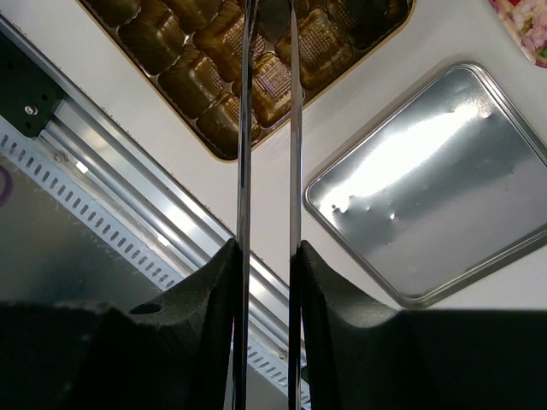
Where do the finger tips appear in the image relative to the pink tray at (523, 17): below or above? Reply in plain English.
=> In the image, the finger tips are below the pink tray at (523, 17).
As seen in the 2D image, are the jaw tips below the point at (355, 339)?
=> No.
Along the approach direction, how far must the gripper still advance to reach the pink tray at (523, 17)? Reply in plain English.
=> Measured along the approach axis, the fingertips are short of the pink tray at (523, 17) by 6.9 in.
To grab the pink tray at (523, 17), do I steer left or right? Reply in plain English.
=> Compared with the jaws, the pink tray at (523, 17) is off to the right.
